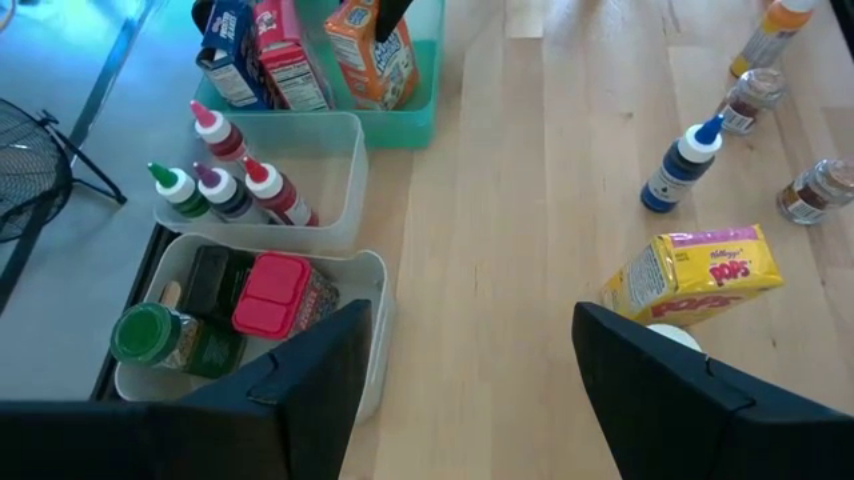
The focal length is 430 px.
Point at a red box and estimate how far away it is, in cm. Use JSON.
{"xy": [286, 58], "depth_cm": 39.1}
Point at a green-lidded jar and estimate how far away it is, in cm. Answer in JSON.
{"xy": [162, 339], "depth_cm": 30.0}
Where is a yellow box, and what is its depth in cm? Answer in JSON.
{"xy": [698, 272], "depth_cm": 26.5}
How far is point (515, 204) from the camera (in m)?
0.436
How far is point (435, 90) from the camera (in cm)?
43.0
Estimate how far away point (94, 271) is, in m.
1.423
